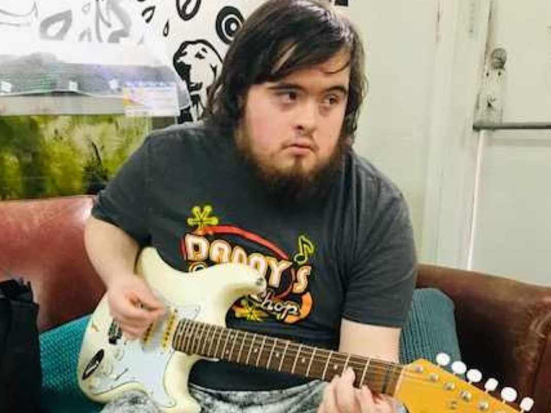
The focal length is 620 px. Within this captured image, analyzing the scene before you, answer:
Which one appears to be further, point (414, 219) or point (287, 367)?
point (414, 219)

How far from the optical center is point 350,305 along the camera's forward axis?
1.12 meters

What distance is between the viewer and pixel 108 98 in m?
1.88

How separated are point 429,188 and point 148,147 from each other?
1416 millimetres

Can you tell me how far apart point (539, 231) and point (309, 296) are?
1369 mm

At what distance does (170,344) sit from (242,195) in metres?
0.31

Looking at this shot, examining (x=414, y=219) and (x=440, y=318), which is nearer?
(x=440, y=318)

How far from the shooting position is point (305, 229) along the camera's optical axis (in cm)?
117

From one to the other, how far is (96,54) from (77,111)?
179mm

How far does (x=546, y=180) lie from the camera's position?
85.4 inches

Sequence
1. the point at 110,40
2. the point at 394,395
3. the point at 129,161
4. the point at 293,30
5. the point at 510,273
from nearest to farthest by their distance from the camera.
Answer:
the point at 394,395, the point at 293,30, the point at 129,161, the point at 110,40, the point at 510,273

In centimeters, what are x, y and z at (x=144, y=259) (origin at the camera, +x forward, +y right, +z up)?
(129, -27, -11)

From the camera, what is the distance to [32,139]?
1.87 metres

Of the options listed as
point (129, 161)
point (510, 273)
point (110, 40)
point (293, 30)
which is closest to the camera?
point (293, 30)

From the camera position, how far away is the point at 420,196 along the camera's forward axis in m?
2.49

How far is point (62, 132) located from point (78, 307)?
2.05 feet

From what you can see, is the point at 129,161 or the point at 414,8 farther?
the point at 414,8

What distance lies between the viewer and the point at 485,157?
7.73 ft

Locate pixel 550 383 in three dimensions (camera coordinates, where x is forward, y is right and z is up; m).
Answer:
(1.27, 0.56, -0.36)

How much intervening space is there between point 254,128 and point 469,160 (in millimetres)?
1435

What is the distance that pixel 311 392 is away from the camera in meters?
1.15

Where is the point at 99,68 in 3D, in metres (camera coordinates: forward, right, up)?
(1.85, -0.53, 0.41)

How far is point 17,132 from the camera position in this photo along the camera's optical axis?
1.84 metres
